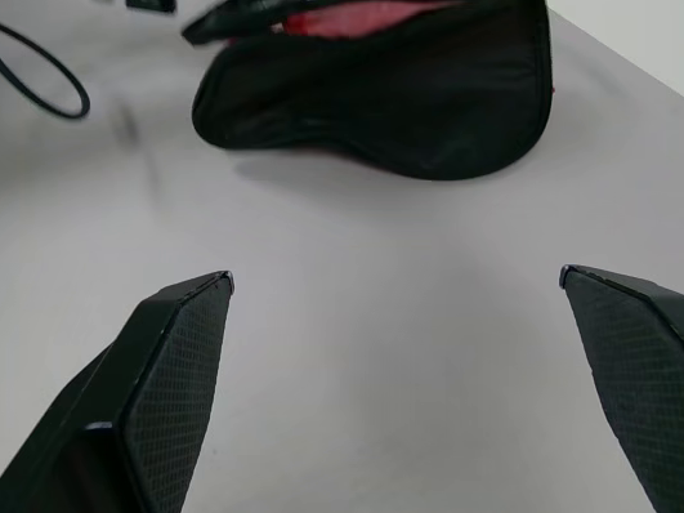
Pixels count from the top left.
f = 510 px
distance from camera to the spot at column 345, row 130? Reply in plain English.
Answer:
The camera depth at the spot at column 345, row 130 is 287mm.
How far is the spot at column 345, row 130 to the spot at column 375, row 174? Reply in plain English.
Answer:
The distance of the spot at column 345, row 130 from the spot at column 375, row 174 is about 36mm.
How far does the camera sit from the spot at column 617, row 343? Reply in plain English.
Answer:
The spot at column 617, row 343 has a depth from the camera of 85mm.
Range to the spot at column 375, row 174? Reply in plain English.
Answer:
From the viewpoint of this photo, the spot at column 375, row 174 is 310mm away.
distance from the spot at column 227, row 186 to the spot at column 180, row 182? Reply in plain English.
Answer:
The straight-line distance between the spot at column 227, row 186 and the spot at column 180, row 182 is 27mm.
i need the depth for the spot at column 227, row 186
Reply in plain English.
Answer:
The camera depth at the spot at column 227, row 186 is 301mm.
